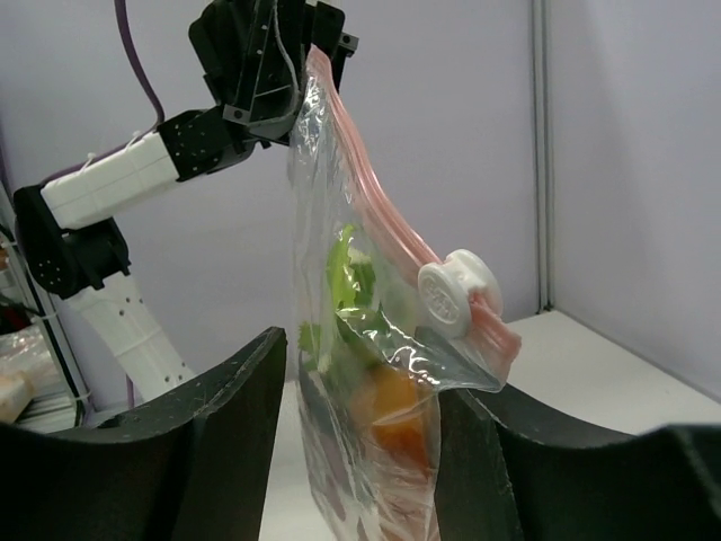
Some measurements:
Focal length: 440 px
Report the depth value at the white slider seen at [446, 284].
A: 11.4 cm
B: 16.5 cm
A
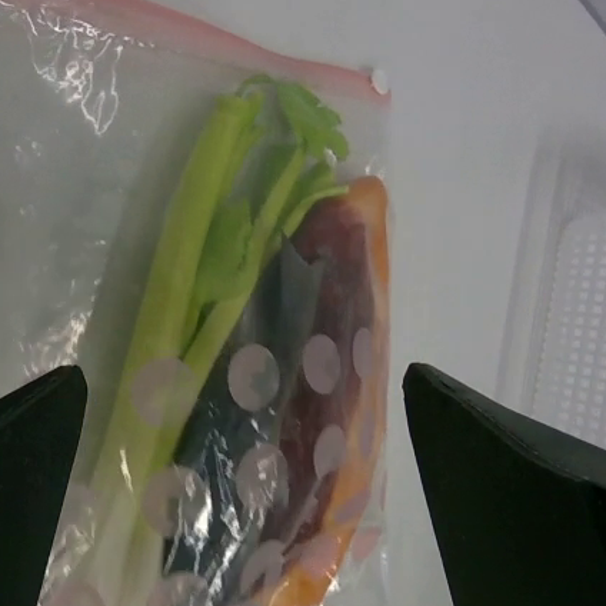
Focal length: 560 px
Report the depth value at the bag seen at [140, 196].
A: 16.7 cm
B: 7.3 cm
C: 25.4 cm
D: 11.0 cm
C
